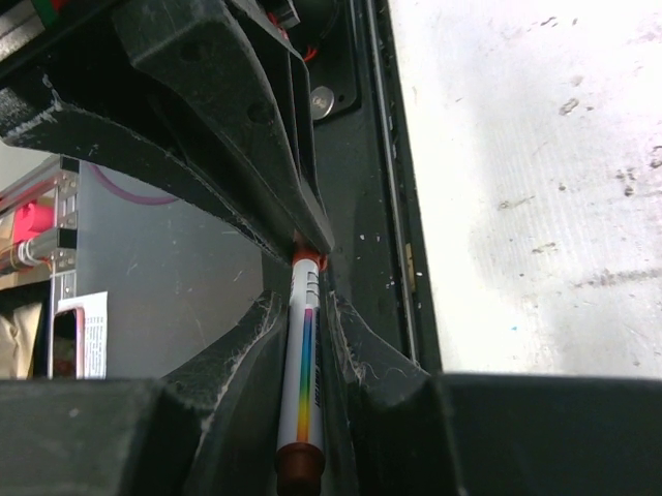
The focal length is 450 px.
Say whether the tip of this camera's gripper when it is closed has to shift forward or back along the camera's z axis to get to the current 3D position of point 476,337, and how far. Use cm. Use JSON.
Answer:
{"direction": "forward", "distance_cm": 15.4}

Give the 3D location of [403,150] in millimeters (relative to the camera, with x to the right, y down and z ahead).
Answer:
(56, -76, 353)

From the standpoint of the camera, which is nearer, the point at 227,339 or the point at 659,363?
the point at 227,339

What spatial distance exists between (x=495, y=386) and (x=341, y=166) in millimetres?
358

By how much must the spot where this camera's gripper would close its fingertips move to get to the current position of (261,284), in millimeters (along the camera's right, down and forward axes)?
(-56, 17, 273)

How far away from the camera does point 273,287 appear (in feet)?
1.344

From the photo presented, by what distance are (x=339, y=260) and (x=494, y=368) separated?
0.143 metres

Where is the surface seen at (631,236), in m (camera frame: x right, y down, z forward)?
(0.170, -0.007, 0.260)

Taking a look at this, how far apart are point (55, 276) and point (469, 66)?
0.663 m

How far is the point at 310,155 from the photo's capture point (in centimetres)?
18.3

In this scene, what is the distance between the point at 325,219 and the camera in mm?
188

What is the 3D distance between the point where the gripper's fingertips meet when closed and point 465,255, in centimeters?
19.4

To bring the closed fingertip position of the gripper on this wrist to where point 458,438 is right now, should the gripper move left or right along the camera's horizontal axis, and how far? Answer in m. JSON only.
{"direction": "right", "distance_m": 0.018}

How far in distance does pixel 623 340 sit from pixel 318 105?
0.939 feet

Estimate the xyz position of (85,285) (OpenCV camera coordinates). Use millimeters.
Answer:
(-350, 54, 621)

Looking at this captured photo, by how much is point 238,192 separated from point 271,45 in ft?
0.168

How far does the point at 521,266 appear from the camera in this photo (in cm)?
29.2

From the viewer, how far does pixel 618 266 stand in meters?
0.262

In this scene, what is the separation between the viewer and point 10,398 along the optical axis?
0.030m

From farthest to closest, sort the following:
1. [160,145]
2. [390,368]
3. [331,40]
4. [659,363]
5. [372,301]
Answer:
1. [331,40]
2. [372,301]
3. [659,363]
4. [160,145]
5. [390,368]

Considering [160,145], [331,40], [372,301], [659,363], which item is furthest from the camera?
[331,40]

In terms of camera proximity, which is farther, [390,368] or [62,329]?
[62,329]

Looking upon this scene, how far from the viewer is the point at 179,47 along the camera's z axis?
0.306 ft

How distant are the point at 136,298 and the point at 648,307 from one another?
1.666 feet

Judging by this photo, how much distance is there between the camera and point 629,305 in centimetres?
25.7

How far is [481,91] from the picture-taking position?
320mm

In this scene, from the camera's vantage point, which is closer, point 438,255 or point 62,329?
point 438,255
